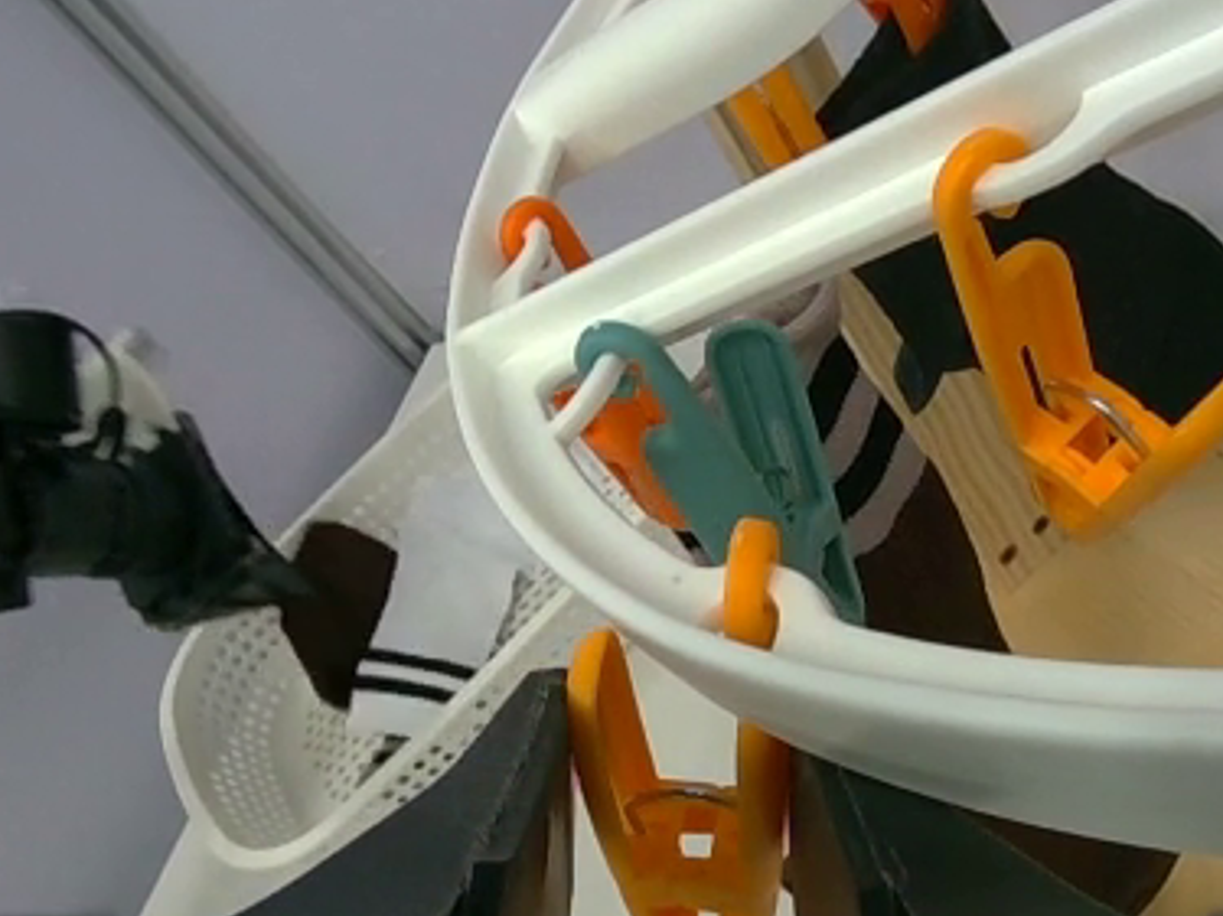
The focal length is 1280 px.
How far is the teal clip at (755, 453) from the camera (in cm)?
16.9
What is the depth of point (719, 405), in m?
0.175
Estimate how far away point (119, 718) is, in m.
0.869
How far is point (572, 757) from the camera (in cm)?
13.8
